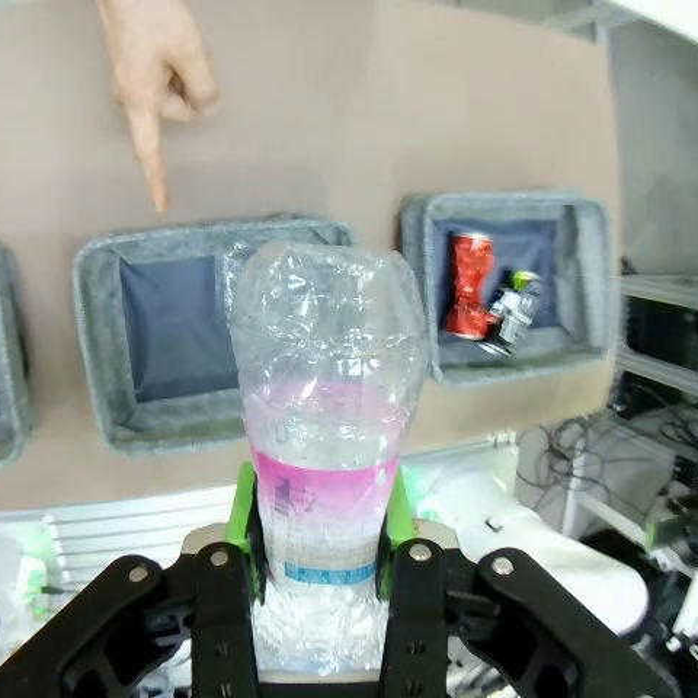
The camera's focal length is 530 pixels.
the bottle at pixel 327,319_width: 35 millimeters
